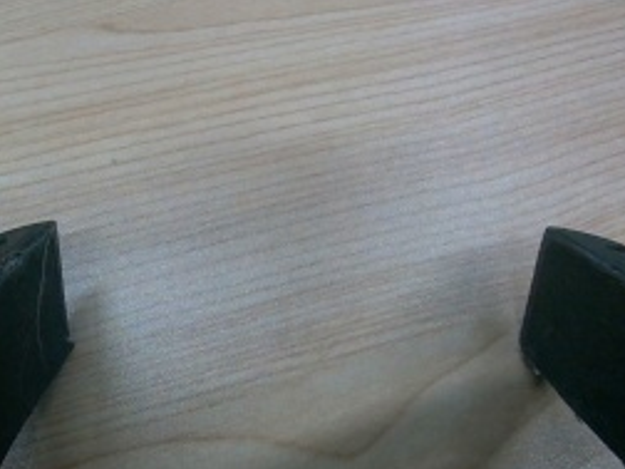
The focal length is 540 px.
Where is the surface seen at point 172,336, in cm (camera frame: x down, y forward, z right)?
(2.0, 10.1, -2.7)

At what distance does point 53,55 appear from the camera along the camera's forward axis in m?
0.12

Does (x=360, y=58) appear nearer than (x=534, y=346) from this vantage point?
No

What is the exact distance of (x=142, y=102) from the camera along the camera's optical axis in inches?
4.82

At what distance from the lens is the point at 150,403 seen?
3.74 inches

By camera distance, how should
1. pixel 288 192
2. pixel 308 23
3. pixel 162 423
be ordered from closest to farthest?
pixel 162 423, pixel 288 192, pixel 308 23

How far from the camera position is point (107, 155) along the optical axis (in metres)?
0.12

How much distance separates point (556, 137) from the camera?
130mm

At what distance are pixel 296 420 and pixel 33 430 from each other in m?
0.05

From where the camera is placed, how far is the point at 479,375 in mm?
104

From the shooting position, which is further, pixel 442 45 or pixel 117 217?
pixel 442 45

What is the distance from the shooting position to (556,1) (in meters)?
0.15

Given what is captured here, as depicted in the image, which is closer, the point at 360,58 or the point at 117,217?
the point at 117,217

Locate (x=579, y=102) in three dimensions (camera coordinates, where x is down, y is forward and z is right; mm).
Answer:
(-31, 135, 62)

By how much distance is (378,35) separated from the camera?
0.14 m

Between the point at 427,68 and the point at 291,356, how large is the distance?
0.08 metres

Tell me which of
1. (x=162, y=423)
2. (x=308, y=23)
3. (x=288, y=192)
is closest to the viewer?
(x=162, y=423)

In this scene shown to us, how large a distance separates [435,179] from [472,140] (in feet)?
0.05

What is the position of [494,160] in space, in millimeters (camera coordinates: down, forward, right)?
(-17, 125, 40)

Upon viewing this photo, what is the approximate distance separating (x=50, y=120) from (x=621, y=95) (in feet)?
0.44

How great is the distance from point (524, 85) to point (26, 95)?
11.9cm

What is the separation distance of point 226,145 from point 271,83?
0.02m

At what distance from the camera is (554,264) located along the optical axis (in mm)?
87
